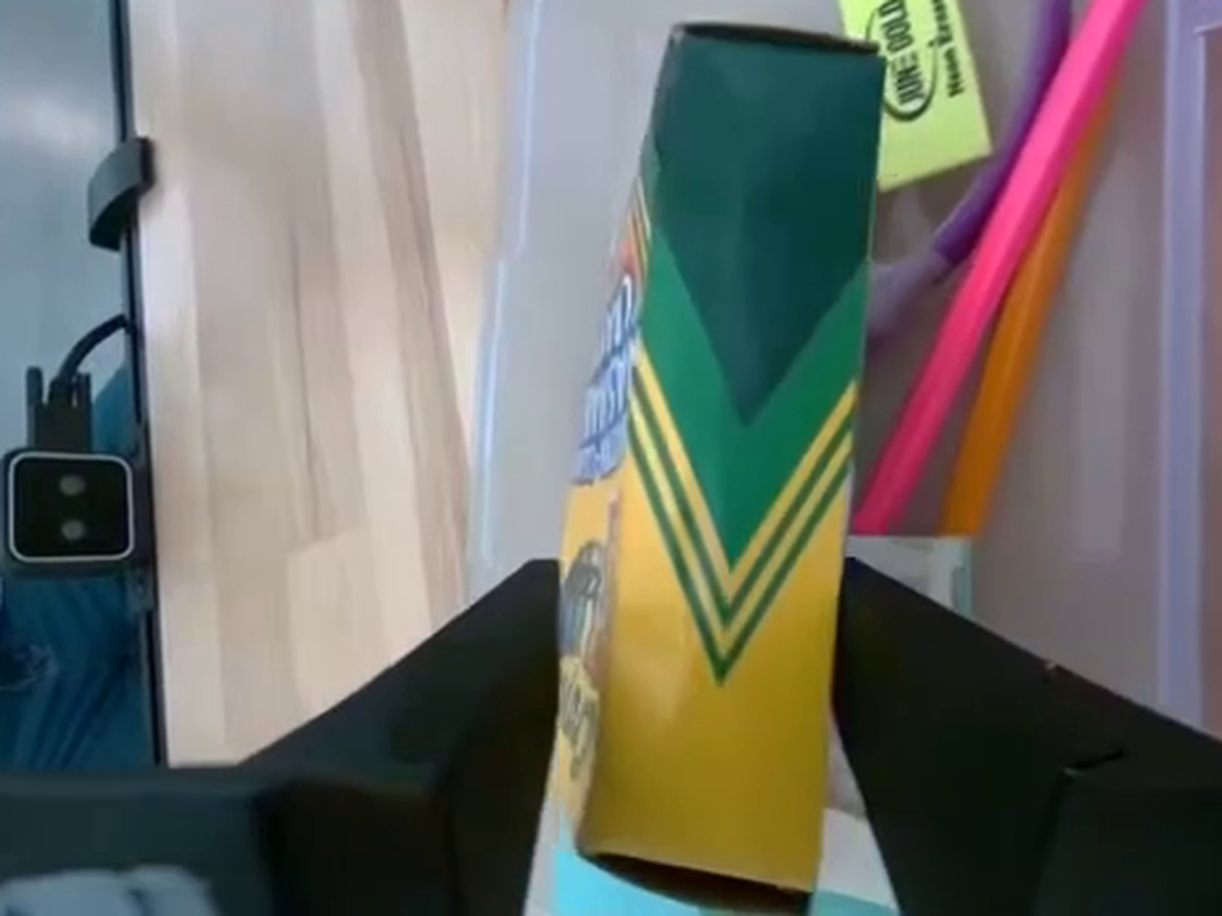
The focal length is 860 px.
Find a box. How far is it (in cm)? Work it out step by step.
Location: (721, 468)
Edges: (677, 868), (747, 29)
Span in the image = √((747 - 677)² + (868 - 29)²) = 842 px
True span ≈ 8.4 cm
Depth = focal length · true span / span in the image = 860 · 8.4 / 842 = 8.6 cm
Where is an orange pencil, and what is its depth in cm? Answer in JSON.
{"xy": [993, 442], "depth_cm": 15.1}
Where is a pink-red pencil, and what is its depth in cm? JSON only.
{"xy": [1020, 230], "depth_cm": 14.7}
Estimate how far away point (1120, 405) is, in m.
0.14
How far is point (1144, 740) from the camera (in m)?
0.06
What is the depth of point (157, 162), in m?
0.38
